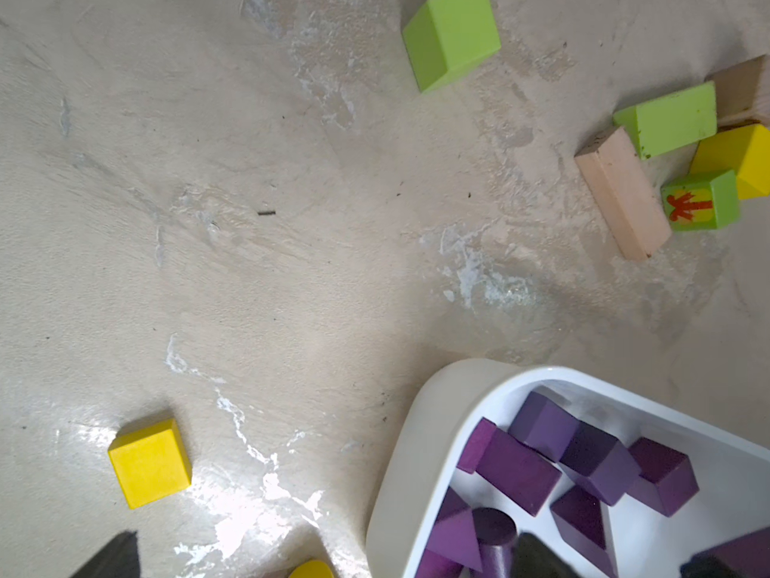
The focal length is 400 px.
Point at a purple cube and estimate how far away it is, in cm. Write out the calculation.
Position in the image: (662, 486)
Endpoints: (645, 504), (674, 449)
Size in pixels = sqrt((674 - 645)**2 + (504 - 449)**2) = 62 px
Actual size ~ 3.8 cm
Depth = focal length * actual size / size in pixels = 400 * 3.8 / 62 = 24.5 cm
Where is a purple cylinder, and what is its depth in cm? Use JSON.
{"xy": [495, 529], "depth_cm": 23.6}
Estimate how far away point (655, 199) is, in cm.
23.1
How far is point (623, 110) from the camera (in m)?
0.23
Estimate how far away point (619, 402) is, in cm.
18.6
